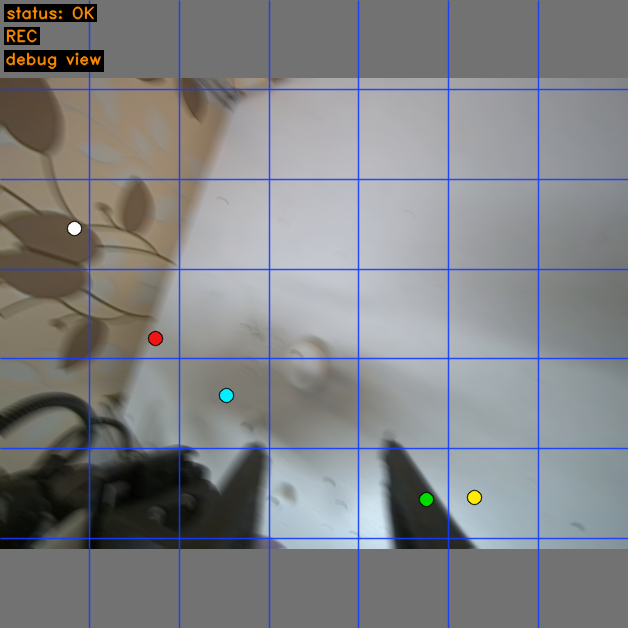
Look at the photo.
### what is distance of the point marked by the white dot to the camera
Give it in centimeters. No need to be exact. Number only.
54

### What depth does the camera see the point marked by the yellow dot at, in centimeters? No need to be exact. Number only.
21

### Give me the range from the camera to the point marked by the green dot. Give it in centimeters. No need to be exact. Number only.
7

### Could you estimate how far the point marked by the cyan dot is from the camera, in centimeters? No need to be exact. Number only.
41

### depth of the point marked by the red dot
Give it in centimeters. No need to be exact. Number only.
59

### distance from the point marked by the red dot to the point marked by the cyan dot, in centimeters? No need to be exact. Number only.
28

